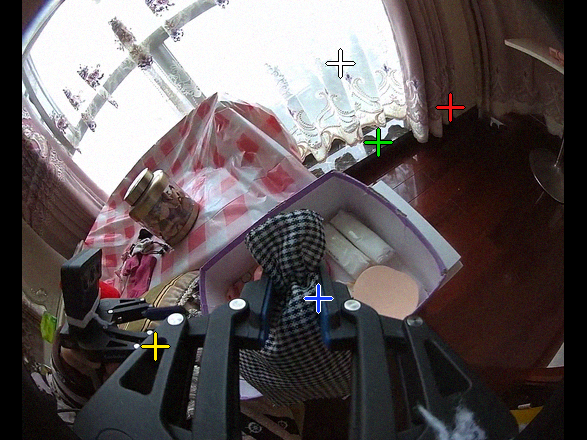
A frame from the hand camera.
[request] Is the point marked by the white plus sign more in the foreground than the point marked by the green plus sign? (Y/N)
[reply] Y
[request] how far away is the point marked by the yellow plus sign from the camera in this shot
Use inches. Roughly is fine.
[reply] 2
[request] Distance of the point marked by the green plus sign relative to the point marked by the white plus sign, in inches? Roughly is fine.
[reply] 20
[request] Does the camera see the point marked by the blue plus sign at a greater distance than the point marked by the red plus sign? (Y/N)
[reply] N
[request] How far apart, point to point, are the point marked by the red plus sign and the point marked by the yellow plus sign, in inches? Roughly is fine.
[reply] 56
